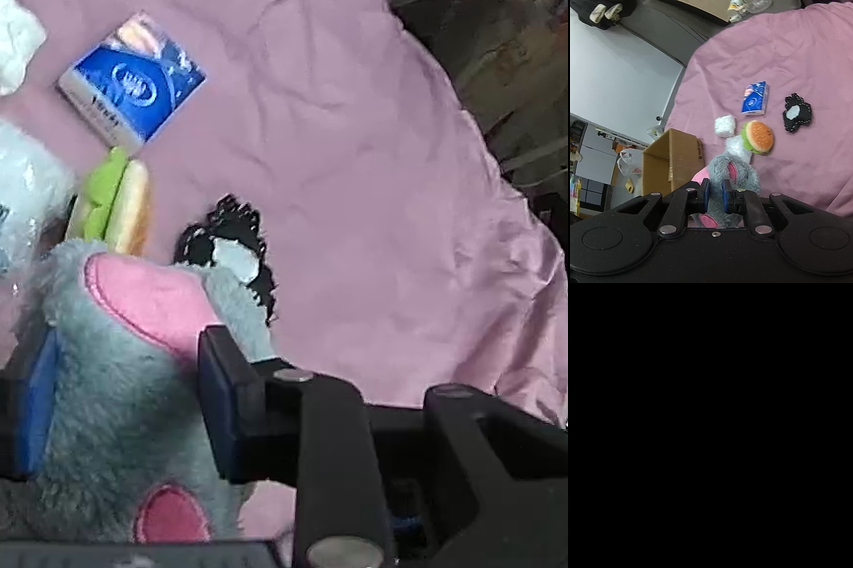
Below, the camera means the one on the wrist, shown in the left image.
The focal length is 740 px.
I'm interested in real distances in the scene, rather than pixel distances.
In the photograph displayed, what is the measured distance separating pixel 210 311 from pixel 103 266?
0.082 ft

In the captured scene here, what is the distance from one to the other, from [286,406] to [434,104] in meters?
0.515

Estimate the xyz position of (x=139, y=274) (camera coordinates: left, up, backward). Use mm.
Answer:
(30, 2, -154)

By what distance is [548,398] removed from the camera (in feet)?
1.991

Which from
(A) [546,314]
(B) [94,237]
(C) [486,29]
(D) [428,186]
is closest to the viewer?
(B) [94,237]

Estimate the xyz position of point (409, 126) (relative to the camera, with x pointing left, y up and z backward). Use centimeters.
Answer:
(-9.8, 11.7, -55.0)

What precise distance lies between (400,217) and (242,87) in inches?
5.99

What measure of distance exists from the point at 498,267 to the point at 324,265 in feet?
0.769

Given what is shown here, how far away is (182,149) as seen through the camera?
0.374m

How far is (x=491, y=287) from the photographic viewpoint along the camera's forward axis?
1.925 feet

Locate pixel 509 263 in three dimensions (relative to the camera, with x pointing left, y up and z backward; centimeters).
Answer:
(-19.5, 1.3, -61.4)

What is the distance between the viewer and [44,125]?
0.313 metres

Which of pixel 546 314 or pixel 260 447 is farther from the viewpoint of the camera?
pixel 546 314

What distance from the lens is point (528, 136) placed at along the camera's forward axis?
3.286 feet

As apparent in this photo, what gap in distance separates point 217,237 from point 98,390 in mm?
218

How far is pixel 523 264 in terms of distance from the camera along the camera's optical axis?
0.628m

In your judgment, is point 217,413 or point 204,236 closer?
point 217,413

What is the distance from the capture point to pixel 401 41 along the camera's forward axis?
23.36 inches

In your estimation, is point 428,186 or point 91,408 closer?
point 91,408

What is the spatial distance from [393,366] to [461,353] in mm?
96

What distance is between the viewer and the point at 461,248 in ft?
1.893

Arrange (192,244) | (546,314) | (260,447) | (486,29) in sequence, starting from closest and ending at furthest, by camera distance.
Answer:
(260,447) < (192,244) < (546,314) < (486,29)

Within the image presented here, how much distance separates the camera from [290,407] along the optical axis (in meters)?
0.112
